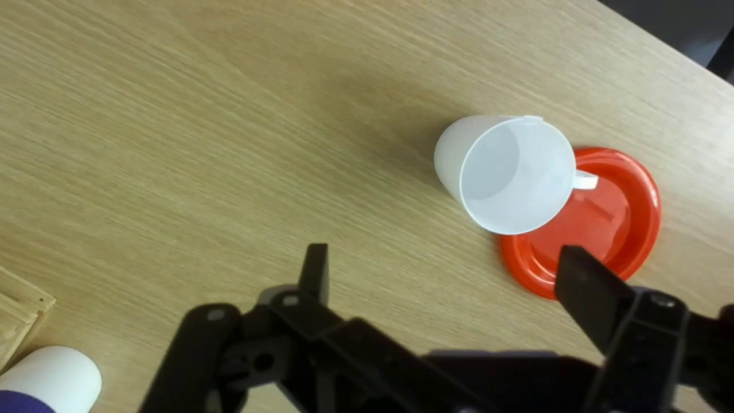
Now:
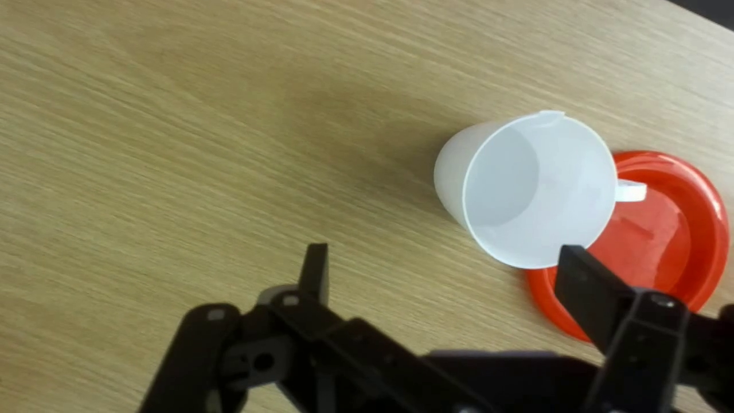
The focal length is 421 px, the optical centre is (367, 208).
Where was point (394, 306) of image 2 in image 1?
[391, 258]
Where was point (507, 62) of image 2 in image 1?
[503, 65]
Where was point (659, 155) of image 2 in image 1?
[615, 152]
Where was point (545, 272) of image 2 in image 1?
[514, 238]
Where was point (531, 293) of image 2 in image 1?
[502, 255]
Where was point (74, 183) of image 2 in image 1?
[132, 137]
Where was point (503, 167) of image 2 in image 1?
[490, 151]
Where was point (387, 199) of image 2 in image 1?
[394, 171]
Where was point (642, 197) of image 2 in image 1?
[594, 186]
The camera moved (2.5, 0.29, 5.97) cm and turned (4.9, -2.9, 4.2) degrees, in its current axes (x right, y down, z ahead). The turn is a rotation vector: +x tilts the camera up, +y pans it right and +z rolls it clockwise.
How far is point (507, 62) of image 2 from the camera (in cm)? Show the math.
In image 1: (503, 65)
Lens distortion: small
Without the rotation = (503, 65) rotated by (-4.9, 2.9, -4.2) degrees = (514, 92)
Shift in y = 92 - 62 = 30 px
Pixels from centre = 92 - 208 = -116 px
Depth = (focal length * move down - pixels from centre * move ahead) / shift = (421 * 0.29 - (-116) * 5.97) / 30 = (122.09 - (-692.52)) / 30 = 814.61 / 30 = 27.2 cm
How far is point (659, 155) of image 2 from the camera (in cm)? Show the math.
In image 1: (615, 152)
Lens distortion: small
Without the rotation = (615, 152) rotated by (-4.9, 2.9, -4.2) degrees = (638, 168)
Shift in x = 638 - 659 = -21 px
Pixels from centre = 638 - 367 = 271 px
Depth = (focal length * move right - pixels from centre * move ahead) / shift = (421 * 2.5 - 271 * 5.97) / (-21) = (1052.5 - 1617.87) / (-21) = -565.37 / (-21) = 26.9 cm
